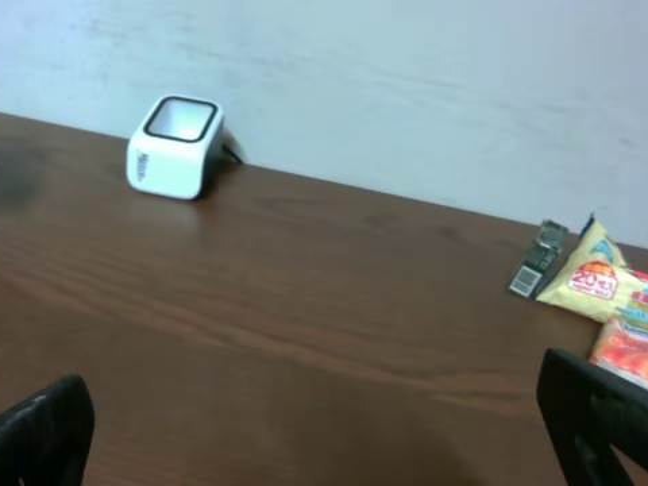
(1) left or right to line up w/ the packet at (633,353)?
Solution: Looks like right.
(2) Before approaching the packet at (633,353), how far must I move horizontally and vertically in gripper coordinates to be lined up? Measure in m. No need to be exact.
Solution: You'd move 0.26 metres to the right and 0.15 metres down.
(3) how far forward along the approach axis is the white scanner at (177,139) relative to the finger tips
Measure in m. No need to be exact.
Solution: The white scanner at (177,139): 0.41 metres.
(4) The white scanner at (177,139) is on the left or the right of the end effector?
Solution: Left, as far as I can tell.
